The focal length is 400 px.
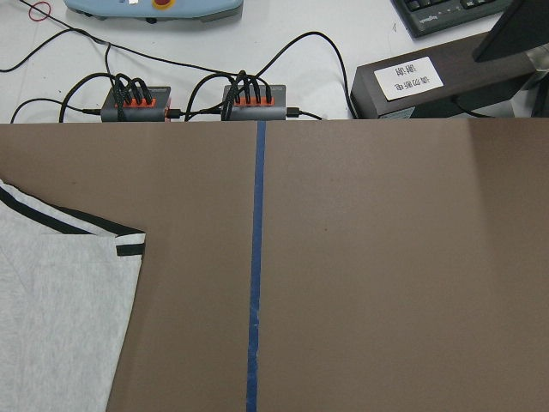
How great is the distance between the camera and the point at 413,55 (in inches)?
21.43

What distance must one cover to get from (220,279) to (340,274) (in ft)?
0.418

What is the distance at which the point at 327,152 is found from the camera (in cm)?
46.4

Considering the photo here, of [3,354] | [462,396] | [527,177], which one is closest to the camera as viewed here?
[462,396]

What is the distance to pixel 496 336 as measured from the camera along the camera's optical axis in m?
0.394

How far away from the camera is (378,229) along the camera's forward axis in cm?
43.3

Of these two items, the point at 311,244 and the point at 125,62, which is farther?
the point at 125,62

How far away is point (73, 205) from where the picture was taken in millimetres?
455

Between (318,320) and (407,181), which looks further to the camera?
(407,181)

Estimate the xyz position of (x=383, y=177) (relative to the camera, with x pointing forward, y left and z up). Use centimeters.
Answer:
(45.2, -12.2, 3.1)

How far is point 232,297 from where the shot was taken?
0.415m

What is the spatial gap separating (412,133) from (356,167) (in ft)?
0.264

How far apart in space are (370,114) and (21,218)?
452mm

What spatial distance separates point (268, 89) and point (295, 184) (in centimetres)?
17.7

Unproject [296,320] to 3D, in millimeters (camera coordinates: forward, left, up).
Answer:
(405, -21, -118)

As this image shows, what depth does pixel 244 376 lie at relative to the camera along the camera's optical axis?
38.9cm

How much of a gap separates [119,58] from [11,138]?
233mm

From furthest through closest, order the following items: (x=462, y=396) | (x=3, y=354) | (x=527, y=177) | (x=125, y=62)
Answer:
(x=125, y=62) > (x=527, y=177) > (x=3, y=354) > (x=462, y=396)

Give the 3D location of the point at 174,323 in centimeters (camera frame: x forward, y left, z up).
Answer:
(40.8, 10.4, -12.2)

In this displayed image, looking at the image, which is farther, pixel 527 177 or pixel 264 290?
pixel 527 177

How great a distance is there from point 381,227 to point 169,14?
47.7 centimetres

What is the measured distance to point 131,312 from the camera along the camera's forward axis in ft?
1.359

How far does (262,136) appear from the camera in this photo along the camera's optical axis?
473 millimetres
